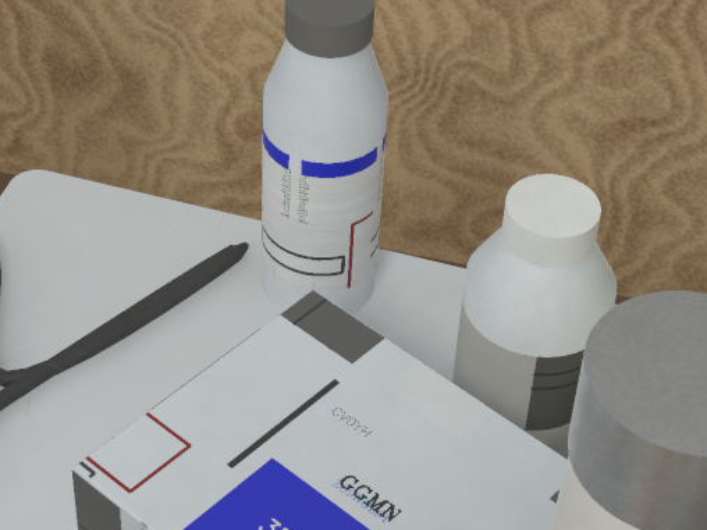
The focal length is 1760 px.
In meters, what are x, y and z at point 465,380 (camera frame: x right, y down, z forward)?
(0.038, 0.039, 0.590)

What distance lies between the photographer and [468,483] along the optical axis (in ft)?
1.69

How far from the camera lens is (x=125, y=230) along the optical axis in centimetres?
68.9

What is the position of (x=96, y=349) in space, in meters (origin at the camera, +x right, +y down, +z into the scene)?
(-0.093, 0.031, 0.637)

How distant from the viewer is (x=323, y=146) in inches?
23.59

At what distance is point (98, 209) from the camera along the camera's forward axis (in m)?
0.70

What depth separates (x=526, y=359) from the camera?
564mm

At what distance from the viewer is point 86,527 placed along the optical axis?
0.53 metres

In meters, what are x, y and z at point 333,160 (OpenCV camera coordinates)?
(-0.007, -0.036, 0.604)

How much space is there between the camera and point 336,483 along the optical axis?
0.51 metres

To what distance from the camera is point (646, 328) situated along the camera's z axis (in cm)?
23.8

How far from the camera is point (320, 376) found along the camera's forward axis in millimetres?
542
